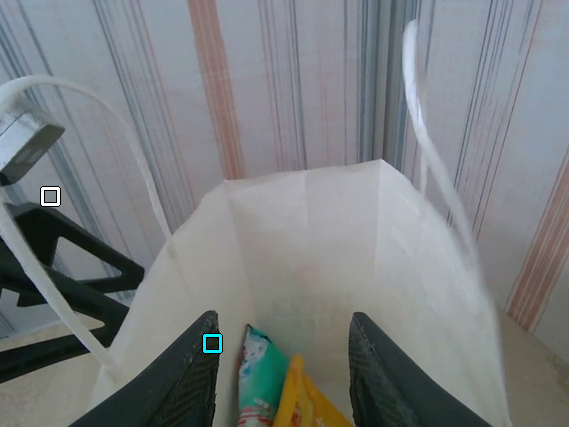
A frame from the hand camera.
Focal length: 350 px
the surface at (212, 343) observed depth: 8.4 centimetres
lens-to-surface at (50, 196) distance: 48.6 centimetres
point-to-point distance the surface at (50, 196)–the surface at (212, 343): 50.9 centimetres
